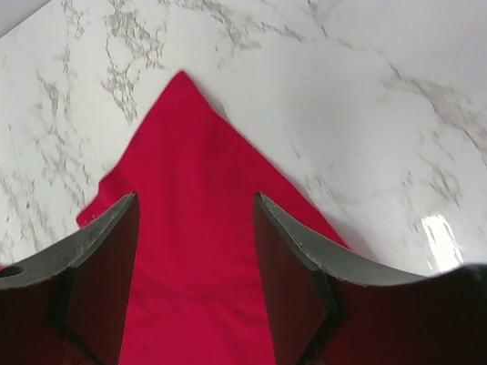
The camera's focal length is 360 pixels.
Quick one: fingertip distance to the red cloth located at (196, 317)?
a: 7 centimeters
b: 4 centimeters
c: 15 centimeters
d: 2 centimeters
c
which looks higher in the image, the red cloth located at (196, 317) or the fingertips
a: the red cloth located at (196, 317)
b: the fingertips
b
